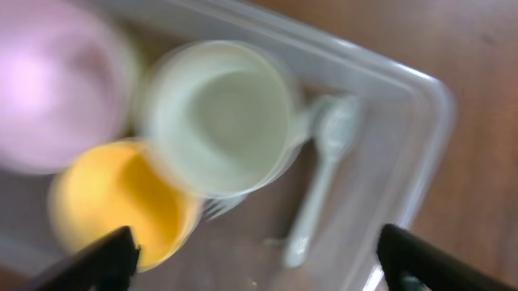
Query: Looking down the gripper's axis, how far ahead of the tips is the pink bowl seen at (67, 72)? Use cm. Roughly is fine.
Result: 13 cm
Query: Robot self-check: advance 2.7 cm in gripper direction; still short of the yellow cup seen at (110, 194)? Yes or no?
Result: yes
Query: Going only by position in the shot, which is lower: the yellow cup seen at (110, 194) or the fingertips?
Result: the fingertips
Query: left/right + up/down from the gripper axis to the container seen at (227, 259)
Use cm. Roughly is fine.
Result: 3 cm to the left, 14 cm down
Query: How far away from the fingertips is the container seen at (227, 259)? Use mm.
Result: 187 mm
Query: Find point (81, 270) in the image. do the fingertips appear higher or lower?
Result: higher
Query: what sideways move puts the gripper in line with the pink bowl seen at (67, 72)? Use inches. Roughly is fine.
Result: 6 in to the left
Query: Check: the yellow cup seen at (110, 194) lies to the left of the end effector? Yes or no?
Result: yes
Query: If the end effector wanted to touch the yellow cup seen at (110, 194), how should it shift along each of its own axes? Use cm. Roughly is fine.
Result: 9 cm to the left, 3 cm down, 6 cm forward
